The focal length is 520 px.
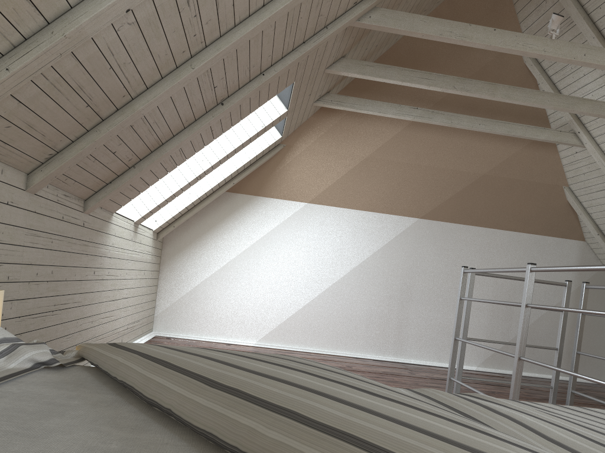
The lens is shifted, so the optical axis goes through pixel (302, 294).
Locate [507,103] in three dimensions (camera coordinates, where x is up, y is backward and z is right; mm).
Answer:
(1469, -4002, 1581)

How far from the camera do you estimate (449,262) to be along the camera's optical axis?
4667mm

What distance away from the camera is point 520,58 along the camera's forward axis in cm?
380

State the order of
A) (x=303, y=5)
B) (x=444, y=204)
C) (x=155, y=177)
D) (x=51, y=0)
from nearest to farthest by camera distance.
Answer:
(x=51, y=0) < (x=303, y=5) < (x=155, y=177) < (x=444, y=204)

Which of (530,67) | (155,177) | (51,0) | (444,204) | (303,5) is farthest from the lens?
(444,204)

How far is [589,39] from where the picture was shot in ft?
10.5

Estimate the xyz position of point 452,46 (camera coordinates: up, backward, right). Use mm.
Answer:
(1788, -3745, 1084)

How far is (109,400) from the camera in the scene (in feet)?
1.94

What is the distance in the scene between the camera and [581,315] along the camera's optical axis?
3.28 metres

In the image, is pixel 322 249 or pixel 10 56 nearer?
pixel 10 56

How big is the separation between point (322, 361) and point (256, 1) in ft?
9.27

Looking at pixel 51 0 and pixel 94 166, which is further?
pixel 94 166

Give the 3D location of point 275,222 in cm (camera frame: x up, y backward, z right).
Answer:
(62, -450, -23)

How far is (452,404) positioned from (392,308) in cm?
395

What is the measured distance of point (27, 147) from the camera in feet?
5.15

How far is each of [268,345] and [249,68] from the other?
2.68m

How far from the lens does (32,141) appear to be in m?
1.56

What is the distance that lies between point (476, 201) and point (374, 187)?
906 millimetres

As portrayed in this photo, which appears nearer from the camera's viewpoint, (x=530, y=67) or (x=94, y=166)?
(x=94, y=166)

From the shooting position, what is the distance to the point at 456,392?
3284mm

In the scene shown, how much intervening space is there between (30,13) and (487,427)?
3.95 feet

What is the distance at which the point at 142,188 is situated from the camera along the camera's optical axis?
2.75m

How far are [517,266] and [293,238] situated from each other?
81.3 inches
